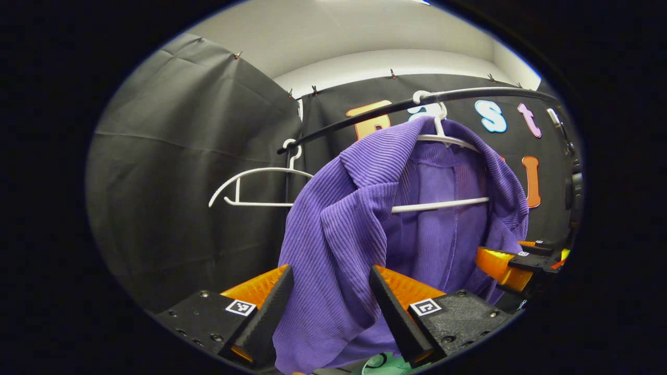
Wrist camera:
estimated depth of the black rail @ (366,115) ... 26 cm
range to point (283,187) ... 74 cm
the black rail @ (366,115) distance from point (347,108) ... 70 cm
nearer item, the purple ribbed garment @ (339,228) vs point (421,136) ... The purple ribbed garment @ (339,228)
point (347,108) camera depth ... 85 cm
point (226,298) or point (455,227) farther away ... Point (455,227)
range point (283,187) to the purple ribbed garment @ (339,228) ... 66 cm
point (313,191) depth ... 15 cm
